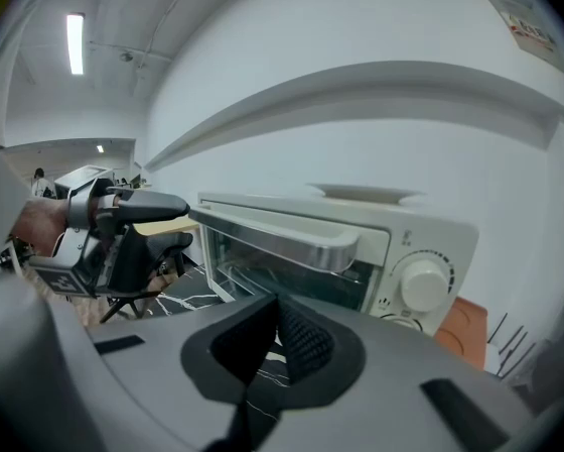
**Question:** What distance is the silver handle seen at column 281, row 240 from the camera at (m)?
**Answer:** Maybe 0.126 meters.

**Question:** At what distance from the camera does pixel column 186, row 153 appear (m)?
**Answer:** The camera is 1.376 meters from pixel column 186, row 153.

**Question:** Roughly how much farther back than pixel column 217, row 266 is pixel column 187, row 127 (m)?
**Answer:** Around 0.696 meters, I think.

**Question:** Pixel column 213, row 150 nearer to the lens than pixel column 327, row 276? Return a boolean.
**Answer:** false

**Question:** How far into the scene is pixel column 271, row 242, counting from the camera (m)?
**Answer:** Somewhere near 0.129 meters.

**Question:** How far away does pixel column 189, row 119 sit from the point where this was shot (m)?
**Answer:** Pixel column 189, row 119 sits about 1.006 meters away.

